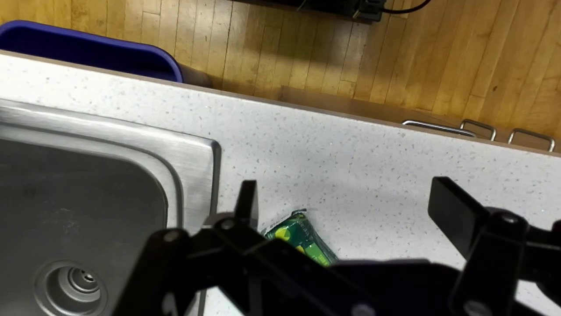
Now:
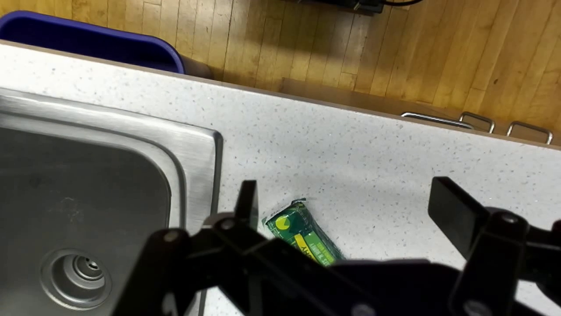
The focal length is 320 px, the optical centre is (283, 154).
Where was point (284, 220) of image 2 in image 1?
[284, 232]
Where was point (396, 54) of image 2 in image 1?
[395, 62]
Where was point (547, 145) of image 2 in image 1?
[550, 152]
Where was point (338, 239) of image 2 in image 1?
[340, 251]
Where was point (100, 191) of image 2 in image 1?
[96, 201]
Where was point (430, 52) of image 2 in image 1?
[429, 60]
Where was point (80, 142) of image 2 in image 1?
[74, 153]
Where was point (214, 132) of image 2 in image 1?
[212, 142]
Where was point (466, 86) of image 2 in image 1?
[465, 93]
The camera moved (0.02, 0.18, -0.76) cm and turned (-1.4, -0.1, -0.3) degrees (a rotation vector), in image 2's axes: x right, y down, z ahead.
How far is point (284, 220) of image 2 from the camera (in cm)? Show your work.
In image 1: (284, 232)
Lens distortion: small
With the camera's turn undone = (284, 232) rotated by (1.4, 0.1, 0.3) degrees = (284, 224)
Disparity in y = 224 - 220 = 4 px, too small to triangulate
Depth ~ 31.3 cm
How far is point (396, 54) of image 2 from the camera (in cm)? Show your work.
In image 1: (395, 62)
Lens distortion: small
With the camera's turn undone = (395, 62) rotated by (1.4, 0.1, 0.3) degrees = (397, 54)
Disparity in x = 397 - 396 = 1 px, too small to triangulate
Depth ~ 111.7 cm
